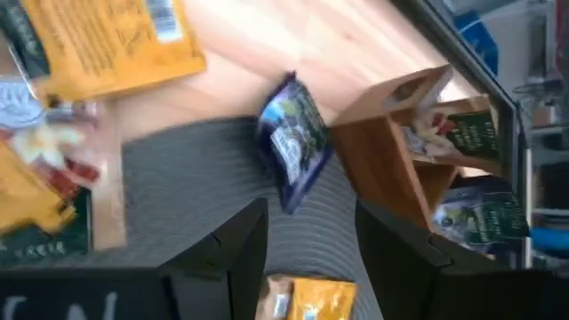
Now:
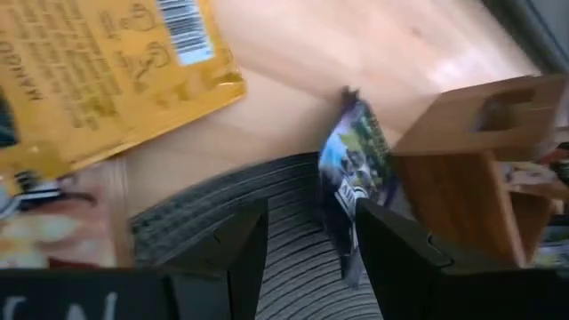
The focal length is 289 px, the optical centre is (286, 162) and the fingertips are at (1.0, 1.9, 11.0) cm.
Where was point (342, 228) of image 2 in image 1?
[281, 170]
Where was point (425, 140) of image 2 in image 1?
[351, 115]
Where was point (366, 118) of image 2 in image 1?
[303, 95]
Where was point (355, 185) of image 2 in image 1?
[288, 135]
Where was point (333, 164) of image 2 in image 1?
[271, 118]
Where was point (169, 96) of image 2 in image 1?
[151, 60]
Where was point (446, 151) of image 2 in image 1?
[363, 119]
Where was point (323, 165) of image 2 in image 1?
[262, 117]
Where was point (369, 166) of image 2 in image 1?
[303, 127]
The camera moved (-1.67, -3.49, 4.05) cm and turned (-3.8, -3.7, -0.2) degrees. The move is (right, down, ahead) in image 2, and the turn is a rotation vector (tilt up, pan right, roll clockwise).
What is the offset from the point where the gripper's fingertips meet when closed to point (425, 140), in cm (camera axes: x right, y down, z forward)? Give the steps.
In image 1: (351, 115)
Lens distortion: small
Corrected for the turn = (351, 115) rotated by (3.8, 3.7, 0.2) degrees = (372, 94)
Shift in x = 372 - 425 = -53 px
Pixels from centre = 372 - 286 = 86 px
Depth = (focal length · move right - pixels from centre · move ahead) / shift = (289 · (-1.67) - 86 · 4.05) / (-53) = (-482.63 - 348.3) / (-53) = -830.93 / (-53) = 15.7 cm
Right of the camera = (x - centre x) · depth / focal length = (425 - 286) · 15.7 / 289 = 7.6 cm
Down from the camera = (y - centre y) · depth / focal length = (140 - 162) · 15.7 / 289 = -1.2 cm
Offset = (right, down, depth) - fingertips = (7.6, -1.2, 15.7) - (1.0, 1.9, 11.0) = (6.6, -3.1, 4.7) cm
Between the fingers? no
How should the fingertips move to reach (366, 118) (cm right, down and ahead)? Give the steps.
In image 1: (303, 95)
Lens distortion: small
Corrected for the turn = (303, 95) rotated by (3.8, 3.7, 0.2) degrees = (323, 74)
Shift in y = 74 - 118 = -44 px
Pixels from centre = 74 - 162 = -88 px
Depth = (focal length · move down - pixels from centre · move ahead) / shift = (289 · (-3.49) - (-88) · 4.05) / (-44) = (-1008.61 - (-356.4)) / (-44) = -652.21 / (-44) = 14.8 cm
Right of the camera = (x - centre x) · depth / focal length = (366 - 286) · 14.8 / 289 = 4.1 cm
Down from the camera = (y - centre y) · depth / focal length = (118 - 162) · 14.8 / 289 = -2.3 cm
Offset = (right, down, depth) - fingertips = (4.1, -2.3, 14.8) - (1.0, 1.9, 11.0) = (3.1, -4.2, 3.8) cm
Between the fingers? no
